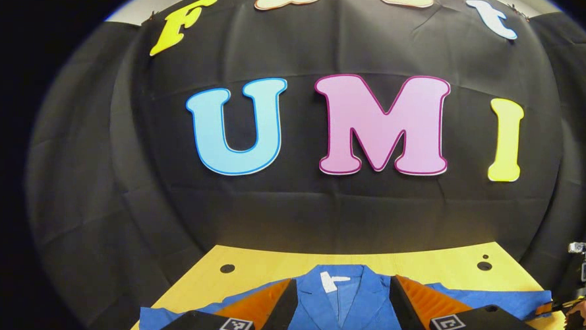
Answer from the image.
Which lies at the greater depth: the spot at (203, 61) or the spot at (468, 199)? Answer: Between the spot at (468, 199) and the spot at (203, 61), the one that lies farther from the camera is the spot at (203, 61).
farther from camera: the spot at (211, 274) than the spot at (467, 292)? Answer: Yes
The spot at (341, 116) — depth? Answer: The spot at (341, 116) is at a depth of 53.1 cm.
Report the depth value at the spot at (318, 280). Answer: The spot at (318, 280) lies at roughly 51.4 cm from the camera.
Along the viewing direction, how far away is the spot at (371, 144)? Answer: Along the camera's viewing axis, the spot at (371, 144) is 52.5 cm out.
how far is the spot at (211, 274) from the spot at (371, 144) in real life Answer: The actual distance between the spot at (371, 144) and the spot at (211, 274) is close to 69.8 cm.
